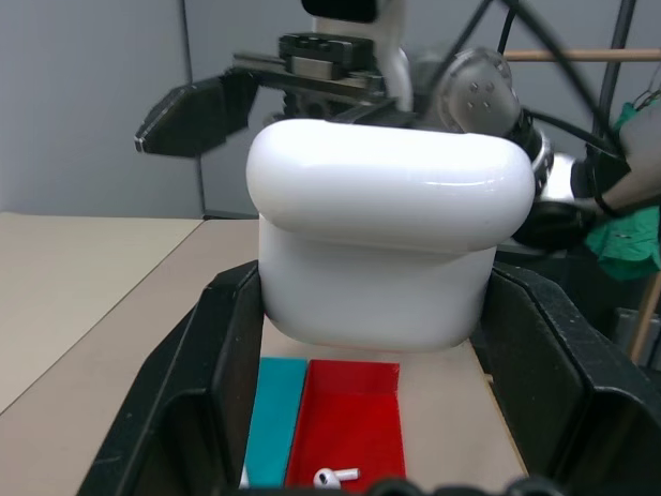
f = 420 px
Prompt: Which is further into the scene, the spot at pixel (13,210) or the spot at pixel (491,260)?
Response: The spot at pixel (13,210)

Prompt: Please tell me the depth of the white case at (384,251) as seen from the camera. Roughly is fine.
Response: 0.08 m

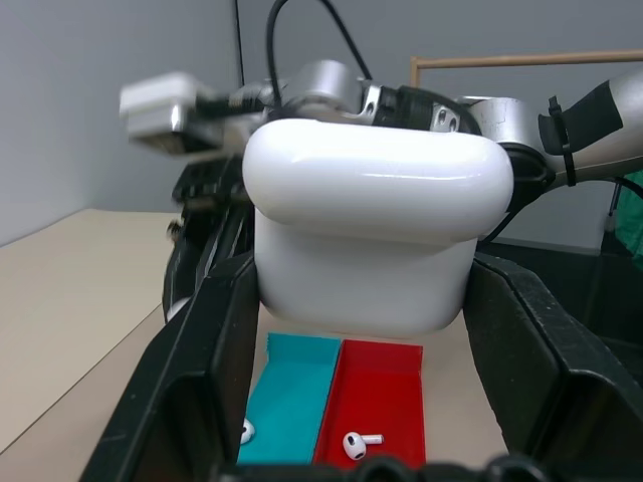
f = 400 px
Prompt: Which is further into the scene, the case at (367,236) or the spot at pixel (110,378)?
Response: The spot at pixel (110,378)

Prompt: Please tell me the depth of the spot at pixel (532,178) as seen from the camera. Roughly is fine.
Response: 0.29 m

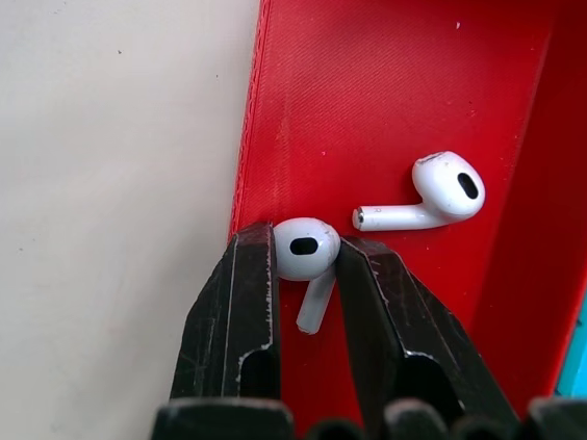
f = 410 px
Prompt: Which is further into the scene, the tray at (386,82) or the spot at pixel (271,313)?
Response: The tray at (386,82)

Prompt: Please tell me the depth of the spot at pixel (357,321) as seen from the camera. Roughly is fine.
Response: 0.08 m

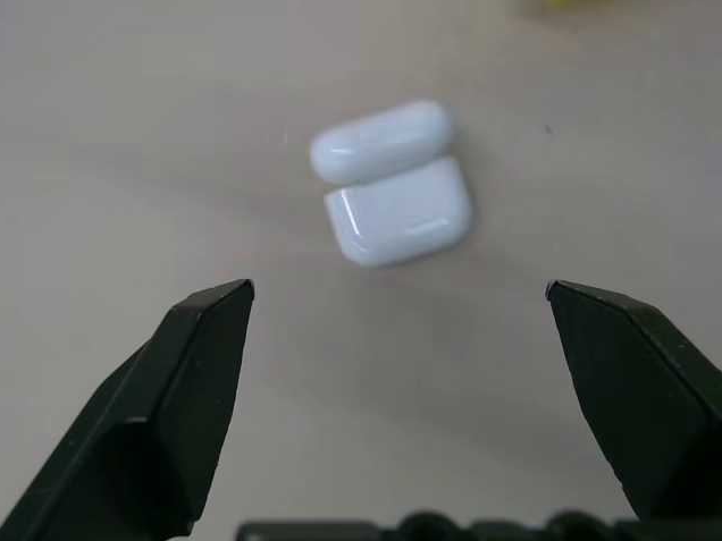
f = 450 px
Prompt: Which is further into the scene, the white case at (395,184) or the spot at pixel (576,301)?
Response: The white case at (395,184)

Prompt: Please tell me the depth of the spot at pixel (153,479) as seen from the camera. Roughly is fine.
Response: 0.06 m

